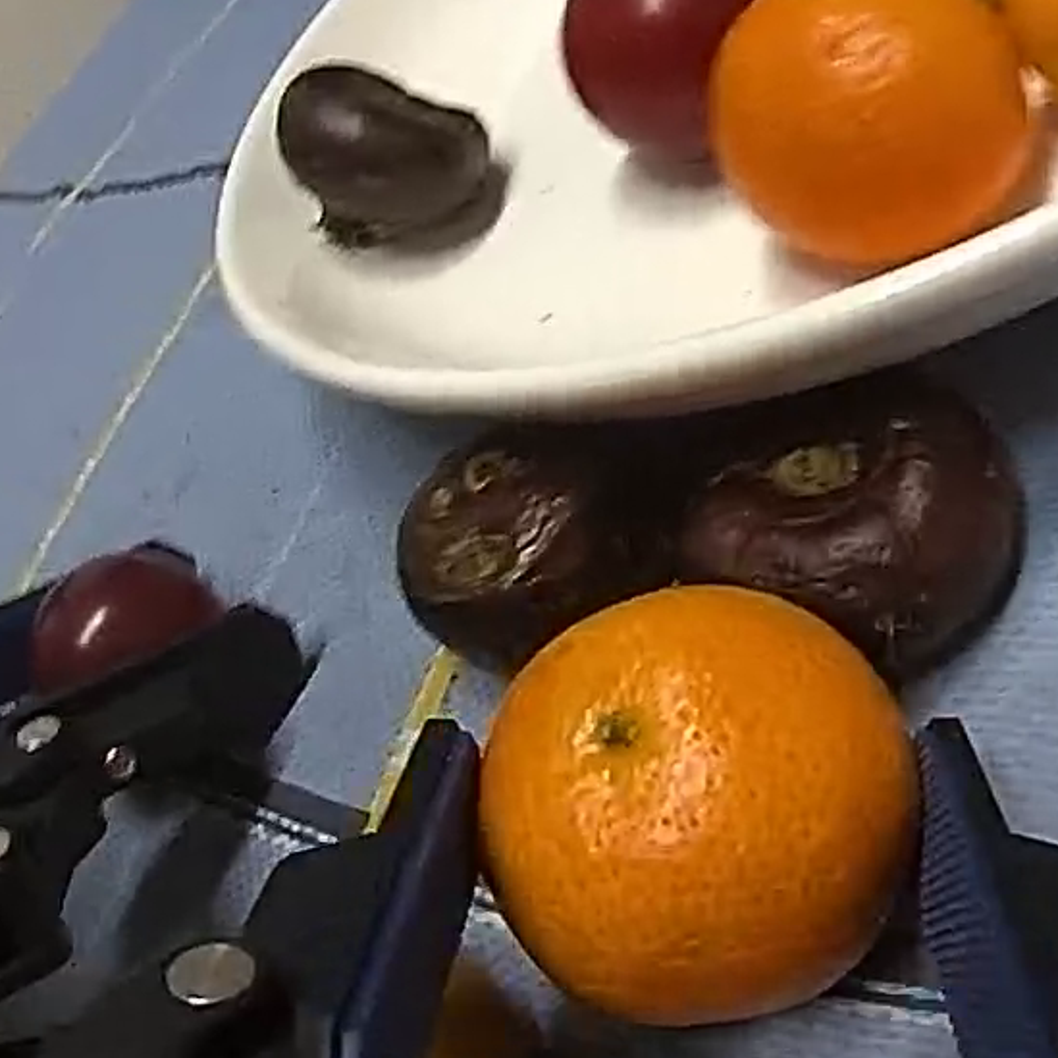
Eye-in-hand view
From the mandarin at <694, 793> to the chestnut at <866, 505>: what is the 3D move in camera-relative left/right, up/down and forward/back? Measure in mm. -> 20 mm to the right, 24 mm up, 33 mm forward
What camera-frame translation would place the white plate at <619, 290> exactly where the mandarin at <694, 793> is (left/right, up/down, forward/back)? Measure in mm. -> 13 mm to the right, 57 mm down, 93 mm back
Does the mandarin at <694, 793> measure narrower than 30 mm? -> no
